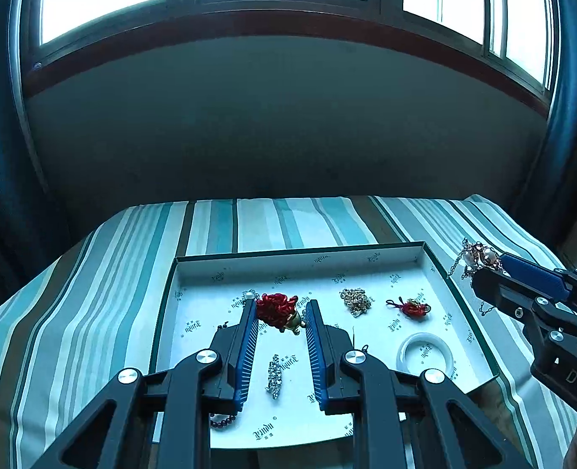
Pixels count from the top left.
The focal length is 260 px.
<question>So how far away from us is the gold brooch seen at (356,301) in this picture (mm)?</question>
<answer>The depth is 277 mm.</answer>
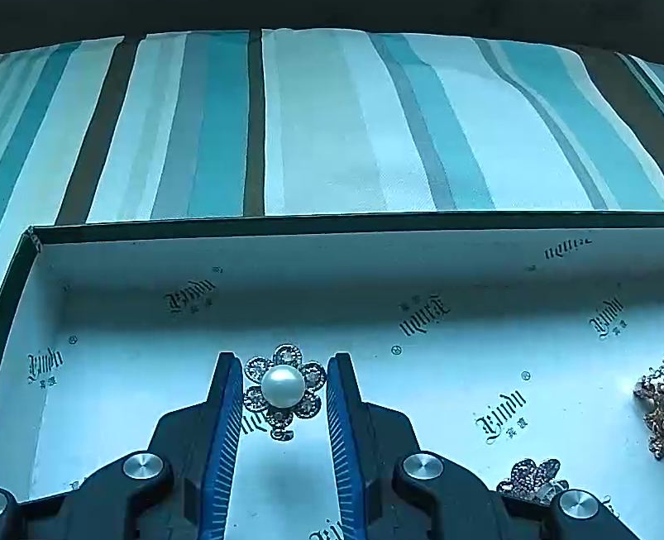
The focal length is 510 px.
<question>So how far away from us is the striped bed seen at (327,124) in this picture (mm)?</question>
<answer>The depth is 230 mm.</answer>
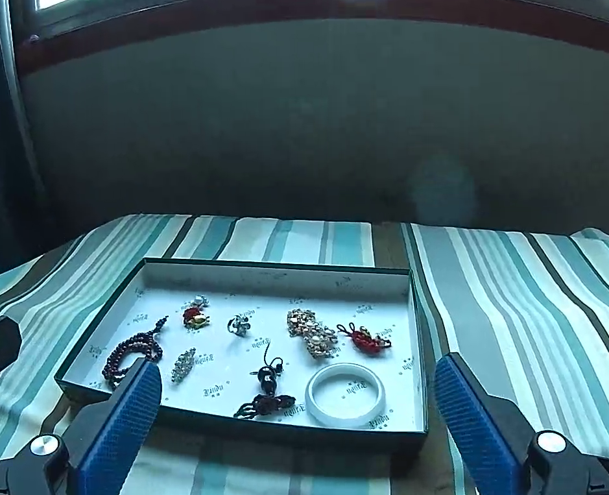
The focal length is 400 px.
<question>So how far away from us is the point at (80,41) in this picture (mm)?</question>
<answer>The depth is 708 mm.</answer>
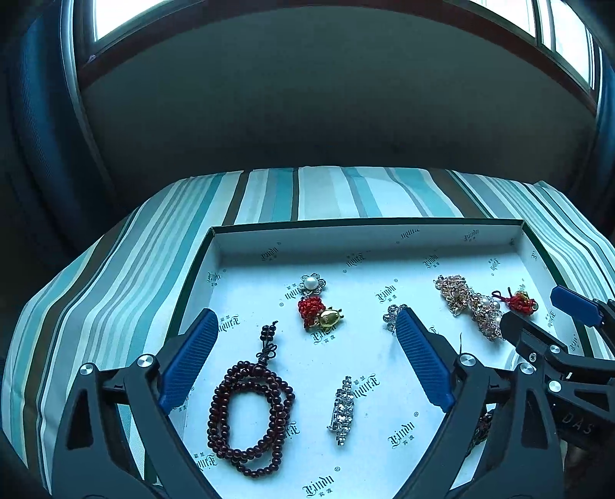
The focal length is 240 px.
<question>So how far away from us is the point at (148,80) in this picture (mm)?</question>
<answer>The depth is 377 mm.</answer>
